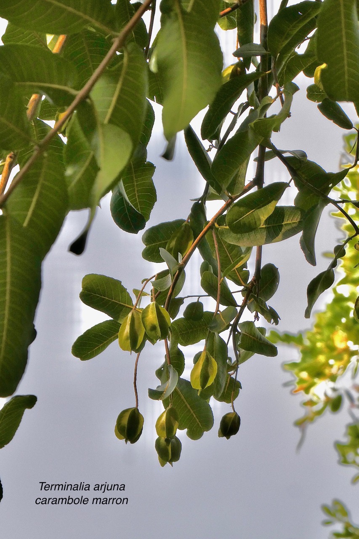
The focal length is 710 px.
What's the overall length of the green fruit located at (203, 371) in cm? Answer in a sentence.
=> The object referred to as the green fruit located at (203, 371) is roughly 3.8 centimetres long.
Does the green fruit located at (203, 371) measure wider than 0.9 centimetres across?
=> Yes
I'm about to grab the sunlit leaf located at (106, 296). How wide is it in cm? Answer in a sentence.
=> Edge to edge, the sunlit leaf located at (106, 296) spans 3.6 centimetres.
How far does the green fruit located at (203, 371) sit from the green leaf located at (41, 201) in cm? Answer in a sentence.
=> The Euclidean distance from the green leaf located at (41, 201) to the green fruit located at (203, 371) measures 26.6 centimetres.
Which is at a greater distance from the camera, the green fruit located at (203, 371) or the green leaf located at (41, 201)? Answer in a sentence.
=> In terms of distance to the camera, between the green fruit located at (203, 371) and the green leaf located at (41, 201) the larger belongs to the green fruit.
